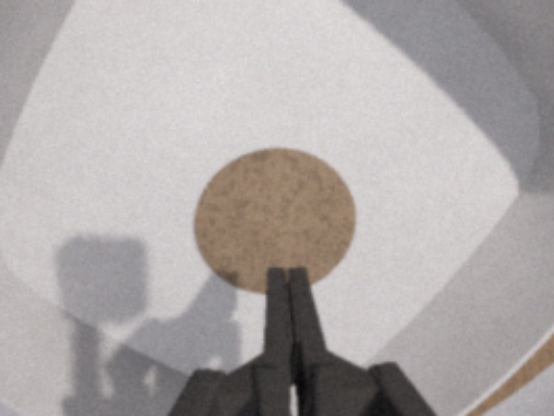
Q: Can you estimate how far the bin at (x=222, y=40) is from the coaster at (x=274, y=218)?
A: 9.5 centimeters
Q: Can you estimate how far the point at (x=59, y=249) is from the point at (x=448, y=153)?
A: 24.0 centimeters
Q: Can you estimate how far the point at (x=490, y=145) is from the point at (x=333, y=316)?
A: 14.7 centimeters
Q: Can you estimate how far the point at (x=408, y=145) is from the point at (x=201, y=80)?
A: 11.5 centimeters
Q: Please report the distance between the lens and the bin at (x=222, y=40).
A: 15.6 centimeters
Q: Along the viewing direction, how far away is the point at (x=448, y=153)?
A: 19.2 centimeters
